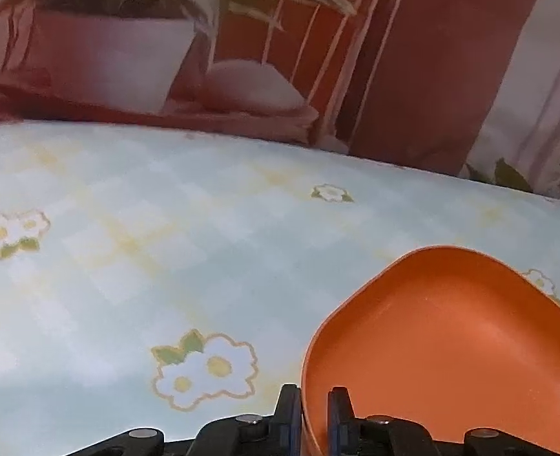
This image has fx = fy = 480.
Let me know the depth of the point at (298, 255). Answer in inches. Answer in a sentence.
In this image, the depth of the point at (298, 255) is roughly 10.4 inches.
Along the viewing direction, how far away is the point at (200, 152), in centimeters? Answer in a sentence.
Along the camera's viewing axis, the point at (200, 152) is 32.9 centimeters out.
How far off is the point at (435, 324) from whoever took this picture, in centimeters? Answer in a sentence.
From the viewpoint of this photo, the point at (435, 324) is 21.7 centimeters away.
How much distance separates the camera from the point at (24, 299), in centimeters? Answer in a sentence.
The z-distance from the camera to the point at (24, 299) is 21.2 centimeters.
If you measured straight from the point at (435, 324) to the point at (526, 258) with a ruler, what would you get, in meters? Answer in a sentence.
As the crow flies, the point at (435, 324) to the point at (526, 258) is 0.127 meters.
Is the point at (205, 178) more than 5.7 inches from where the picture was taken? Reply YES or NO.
YES
